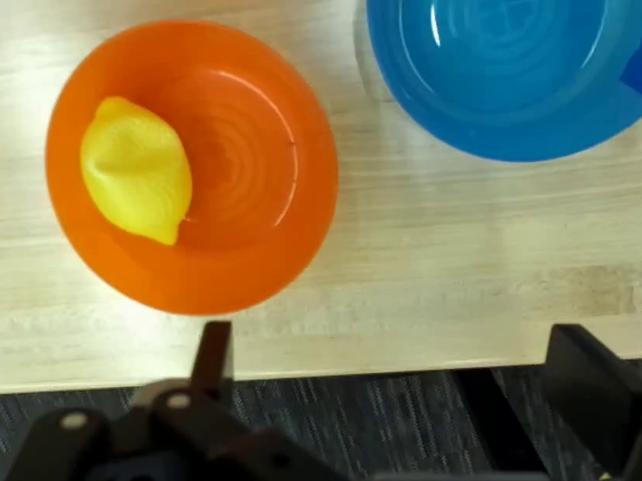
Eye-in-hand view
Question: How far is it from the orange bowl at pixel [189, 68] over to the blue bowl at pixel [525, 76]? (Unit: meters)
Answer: 0.149 m

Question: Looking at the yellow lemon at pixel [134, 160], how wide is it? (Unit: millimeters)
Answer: 47 mm

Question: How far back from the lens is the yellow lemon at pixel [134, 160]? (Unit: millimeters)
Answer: 234 mm

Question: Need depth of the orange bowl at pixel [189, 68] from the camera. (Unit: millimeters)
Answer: 249 mm

